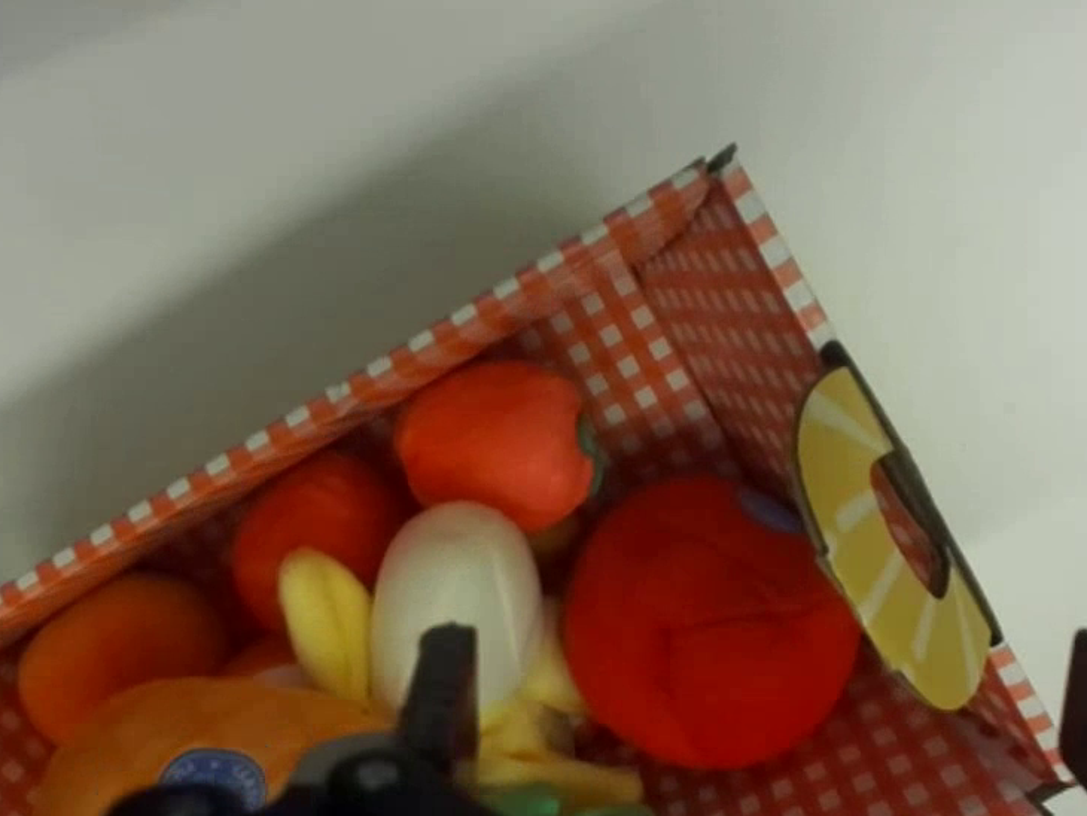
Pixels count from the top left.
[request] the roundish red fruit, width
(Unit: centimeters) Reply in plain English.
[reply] The breadth of the roundish red fruit is about 7.9 centimeters.
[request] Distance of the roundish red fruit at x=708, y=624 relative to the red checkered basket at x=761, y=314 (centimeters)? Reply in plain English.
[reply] The red checkered basket and the roundish red fruit are 8.0 centimeters apart.
